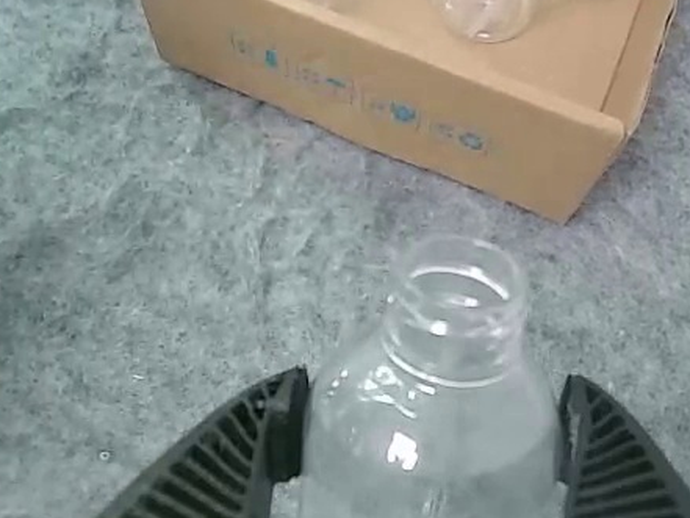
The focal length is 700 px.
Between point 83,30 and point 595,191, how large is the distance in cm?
19.7

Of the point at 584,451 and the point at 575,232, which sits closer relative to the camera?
the point at 584,451

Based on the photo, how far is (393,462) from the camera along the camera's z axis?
0.410 ft

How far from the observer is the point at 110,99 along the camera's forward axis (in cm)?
25.9

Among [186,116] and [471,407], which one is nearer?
[471,407]

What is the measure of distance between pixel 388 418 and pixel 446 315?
0.022 metres

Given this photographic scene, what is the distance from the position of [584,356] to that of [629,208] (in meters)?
0.057

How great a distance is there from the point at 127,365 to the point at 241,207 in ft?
0.202

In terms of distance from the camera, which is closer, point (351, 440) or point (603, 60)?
point (351, 440)

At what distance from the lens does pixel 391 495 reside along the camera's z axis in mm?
126

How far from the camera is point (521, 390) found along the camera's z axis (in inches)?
5.12

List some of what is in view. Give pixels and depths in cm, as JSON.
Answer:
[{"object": "cardboard box", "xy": [393, 105], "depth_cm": 21.8}, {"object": "uncapped bottle", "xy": [426, 493], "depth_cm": 12.5}]

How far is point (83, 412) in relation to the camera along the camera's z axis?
0.678ft

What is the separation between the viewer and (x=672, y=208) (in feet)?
0.775

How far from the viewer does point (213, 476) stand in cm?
10.2

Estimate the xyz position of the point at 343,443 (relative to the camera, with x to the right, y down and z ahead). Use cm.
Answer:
(0.0, 3.3, 12.7)

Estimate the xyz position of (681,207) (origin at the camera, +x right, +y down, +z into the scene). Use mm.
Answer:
(116, -18, 237)

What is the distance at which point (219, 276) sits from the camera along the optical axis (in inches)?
8.87
